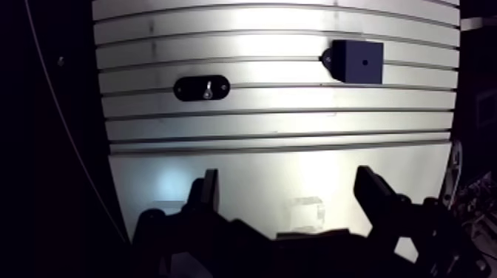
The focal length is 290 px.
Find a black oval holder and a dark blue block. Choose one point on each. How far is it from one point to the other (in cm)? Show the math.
Black oval holder: pixel (202, 89), depth ≈ 50.5 cm
Dark blue block: pixel (358, 61), depth ≈ 43.6 cm
Difference in the image plane ≈ 27.1 cm
Depth difference = 50.5 - 43.6 = 6.9 cm
Total distance = sqrt(difference in the image plane^2 + depth difference^2) = sqrt(27.1^2 + 6.9^2) = 28.0 cm
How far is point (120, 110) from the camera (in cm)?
53.3
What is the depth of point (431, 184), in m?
0.587
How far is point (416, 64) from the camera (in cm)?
50.7
